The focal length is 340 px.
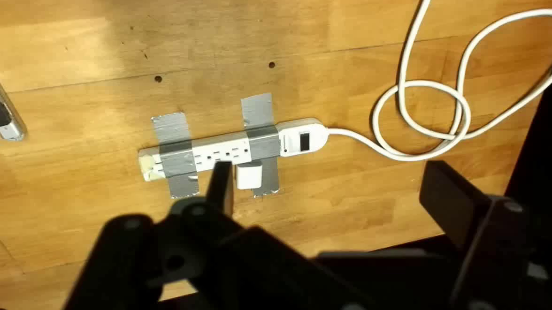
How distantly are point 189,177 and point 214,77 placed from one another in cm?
17.1

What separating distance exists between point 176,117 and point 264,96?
133 millimetres

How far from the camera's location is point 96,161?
0.509 m

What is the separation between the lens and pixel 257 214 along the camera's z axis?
632 mm

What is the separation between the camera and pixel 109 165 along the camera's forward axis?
0.517 metres

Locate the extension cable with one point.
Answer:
[223,150]

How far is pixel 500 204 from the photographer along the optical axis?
113 millimetres

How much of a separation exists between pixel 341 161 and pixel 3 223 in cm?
55.3

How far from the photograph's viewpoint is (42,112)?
1.499 feet

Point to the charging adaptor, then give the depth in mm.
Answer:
(249,176), 567 mm

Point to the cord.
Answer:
[453,136]

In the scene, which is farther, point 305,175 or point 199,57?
point 305,175

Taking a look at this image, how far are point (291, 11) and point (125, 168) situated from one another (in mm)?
335

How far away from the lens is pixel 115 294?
7.6 cm

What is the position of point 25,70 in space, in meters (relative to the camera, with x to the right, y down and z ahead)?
(-0.313, -0.105, 0.427)

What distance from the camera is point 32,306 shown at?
0.624 m

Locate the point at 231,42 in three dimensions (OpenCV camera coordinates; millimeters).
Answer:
(-61, -152, 468)

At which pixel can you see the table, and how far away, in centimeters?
(73, 214), 54.4 centimeters

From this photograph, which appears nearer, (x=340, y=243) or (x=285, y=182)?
(x=285, y=182)

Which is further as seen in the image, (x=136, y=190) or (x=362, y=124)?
(x=362, y=124)

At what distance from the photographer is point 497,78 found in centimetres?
59.8
